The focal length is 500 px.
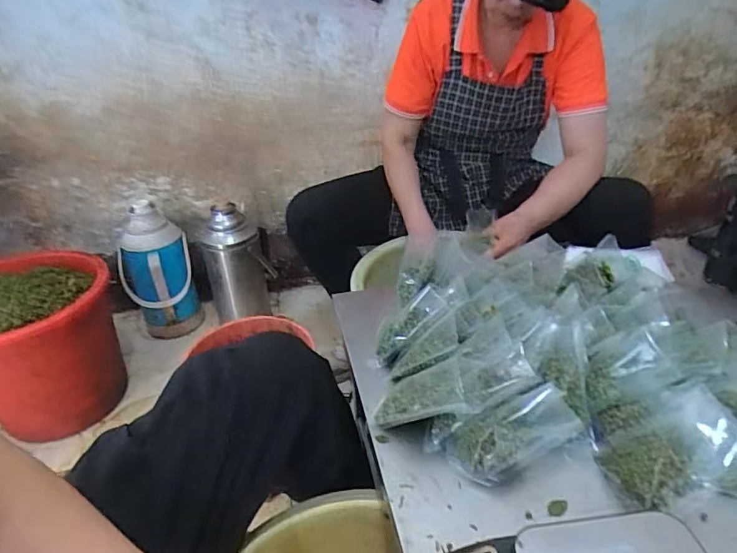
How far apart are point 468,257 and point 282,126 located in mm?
775

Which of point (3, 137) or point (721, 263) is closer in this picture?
point (721, 263)

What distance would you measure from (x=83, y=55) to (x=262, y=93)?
1.285 ft

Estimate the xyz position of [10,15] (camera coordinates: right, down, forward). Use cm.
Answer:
(-76.9, -56.1, 107.2)

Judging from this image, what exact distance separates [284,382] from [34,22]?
105.5cm

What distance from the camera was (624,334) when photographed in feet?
1.760

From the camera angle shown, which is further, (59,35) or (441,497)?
(59,35)

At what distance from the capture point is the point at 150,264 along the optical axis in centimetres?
120.8

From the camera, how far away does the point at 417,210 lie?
136.1 cm

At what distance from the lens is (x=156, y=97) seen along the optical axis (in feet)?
3.780

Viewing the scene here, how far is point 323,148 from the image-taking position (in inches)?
52.16

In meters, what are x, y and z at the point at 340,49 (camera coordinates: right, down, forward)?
(-0.064, -0.520, 1.145)

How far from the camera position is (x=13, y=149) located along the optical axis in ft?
3.690

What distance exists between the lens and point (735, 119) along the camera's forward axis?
172.1 cm

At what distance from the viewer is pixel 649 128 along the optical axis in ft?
5.426

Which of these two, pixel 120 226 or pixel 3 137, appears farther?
pixel 120 226

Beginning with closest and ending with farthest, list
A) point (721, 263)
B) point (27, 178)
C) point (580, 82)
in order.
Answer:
1. point (721, 263)
2. point (580, 82)
3. point (27, 178)

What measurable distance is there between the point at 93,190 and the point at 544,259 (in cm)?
111.2

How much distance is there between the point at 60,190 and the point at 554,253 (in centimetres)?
116.9

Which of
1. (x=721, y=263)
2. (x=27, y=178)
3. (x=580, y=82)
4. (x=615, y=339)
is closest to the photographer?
(x=615, y=339)

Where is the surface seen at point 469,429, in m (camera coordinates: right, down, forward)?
(0.104, 0.156, 0.512)

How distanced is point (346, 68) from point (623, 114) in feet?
3.341

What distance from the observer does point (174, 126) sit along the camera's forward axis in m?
1.188
